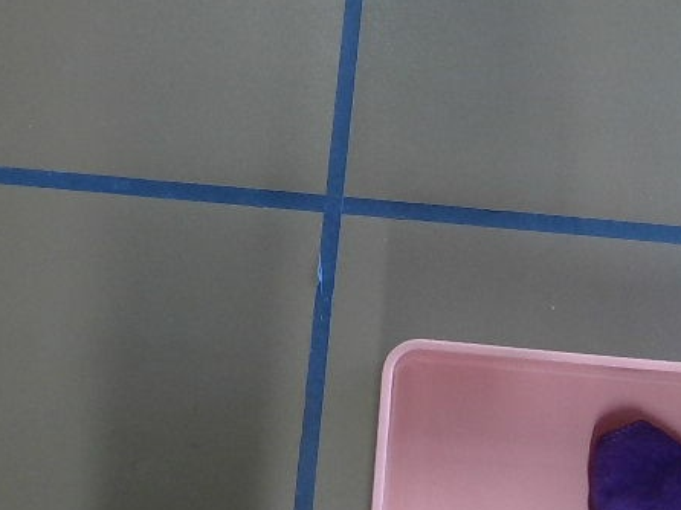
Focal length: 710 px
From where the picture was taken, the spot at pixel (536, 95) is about 405 mm away.
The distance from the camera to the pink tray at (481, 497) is 380 mm.
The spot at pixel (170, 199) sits 404 mm from the camera.
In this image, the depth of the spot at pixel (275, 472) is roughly 386 mm.
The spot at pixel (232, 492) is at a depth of 386 mm.
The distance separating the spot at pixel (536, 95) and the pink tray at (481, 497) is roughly 227 mm.
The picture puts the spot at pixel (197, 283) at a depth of 398 mm.
